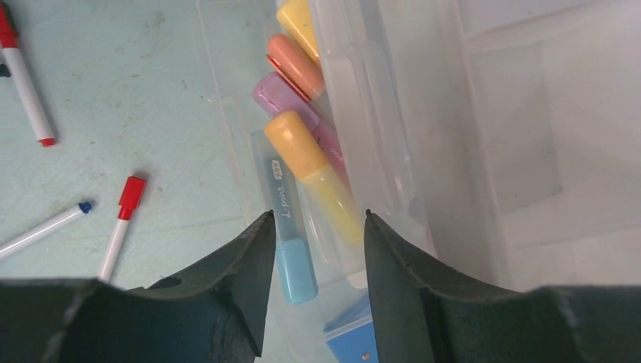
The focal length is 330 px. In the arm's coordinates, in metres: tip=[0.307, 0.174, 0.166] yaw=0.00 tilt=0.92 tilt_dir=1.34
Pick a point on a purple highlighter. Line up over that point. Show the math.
Purple highlighter: at (279, 100)
Spot straight below the gripper: (290, 207)
Gap right in the picture ≈ -0.008 m
Gap up in the picture ≈ 0.067 m
Picture right, in the arm's axes = (cos(yaw), sin(yaw)) = (cos(0.00), sin(0.00)) = (1.000, 0.000)
Picture up, in the arm's axes = (-sin(yaw), cos(yaw)) = (0.000, 1.000)
Move = gap right × picture right + gap up × picture up = -0.008 × (1.000, 0.000) + 0.067 × (0.000, 1.000) = (-0.008, 0.067) m
Target = tip + move = (0.307, 0.174) + (-0.008, 0.067) = (0.299, 0.241) m
Distance to move = √((-0.008)² + 0.067²) = 0.067 m
Lined up before the move (within 0.02 m)? 0.067 ≥ 0.02, so no
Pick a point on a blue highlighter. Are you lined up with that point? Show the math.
Blue highlighter: at (277, 179)
Spot straight below the gripper: (290, 207)
Gap right in the picture ≈ -0.009 m
Gap up in the picture ≈ 0.018 m
Picture right, in the arm's axes = (cos(yaw), sin(yaw)) = (cos(0.00), sin(0.00)) = (1.000, 0.000)
Picture up, in the arm's axes = (-sin(yaw), cos(yaw)) = (0.000, 1.000)
Move = gap right × picture right + gap up × picture up = -0.009 × (1.000, 0.000) + 0.018 × (0.000, 1.000) = (-0.009, 0.018) m
Target = tip + move = (0.307, 0.174) + (-0.009, 0.018) = (0.298, 0.192) m
Distance to move = √((-0.009)² + 0.018²) = 0.02012 m
Lined up (within 0.02 m)? 0.02012 ≥ 0.02, so no
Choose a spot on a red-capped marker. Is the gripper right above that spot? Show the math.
Red-capped marker: at (134, 187)
Spot straight below the gripper: (290, 207)
Gap right in the picture ≈ -0.109 m
Gap up in the picture ≈ 0.012 m
Picture right, in the arm's axes = (cos(yaw), sin(yaw)) = (cos(0.00), sin(0.00)) = (1.000, 0.000)
Picture up, in the arm's axes = (-sin(yaw), cos(yaw)) = (0.000, 1.000)
Move = gap right × picture right + gap up × picture up = -0.109 × (1.000, 0.000) + 0.012 × (0.000, 1.000) = (-0.109, 0.012) m
Target = tip + move = (0.307, 0.174) + (-0.109, 0.012) = (0.198, 0.186) m
Distance to move = √((-0.109)² + 0.012²) = 0.110 m
Lined up (within 0.02 m)? 0.110 ≥ 0.02, so no
